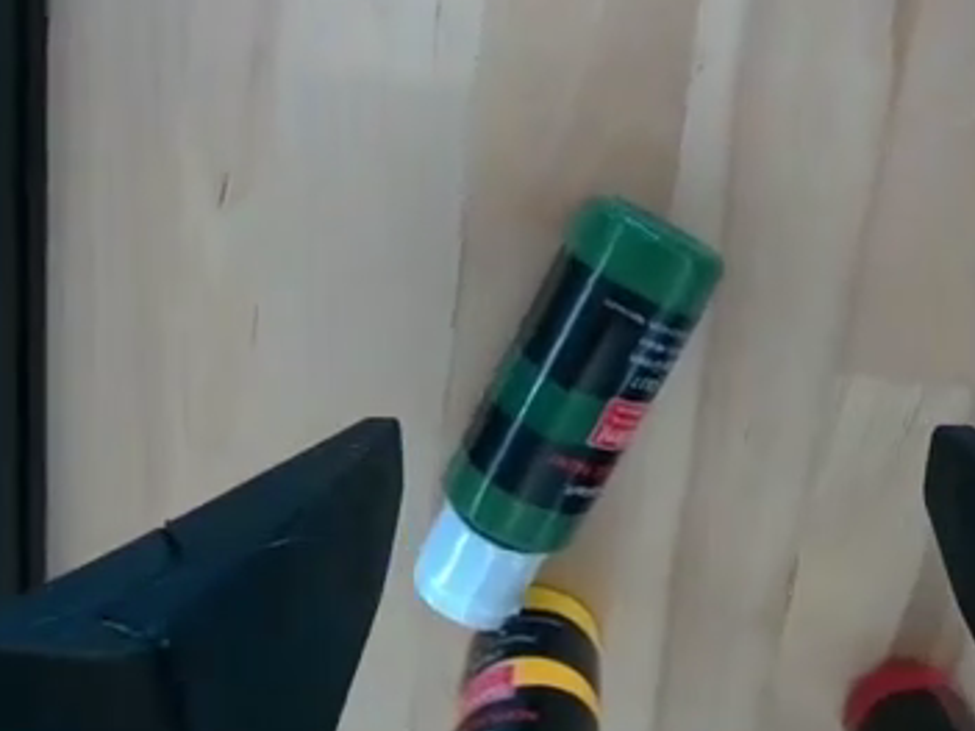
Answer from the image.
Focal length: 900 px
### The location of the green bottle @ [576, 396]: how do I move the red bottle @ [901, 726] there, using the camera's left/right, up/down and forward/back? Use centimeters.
Left by 8 cm, then up by 8 cm, then back by 3 cm

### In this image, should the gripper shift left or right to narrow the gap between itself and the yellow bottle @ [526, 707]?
Left

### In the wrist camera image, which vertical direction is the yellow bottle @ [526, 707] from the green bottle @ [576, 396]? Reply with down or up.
Down

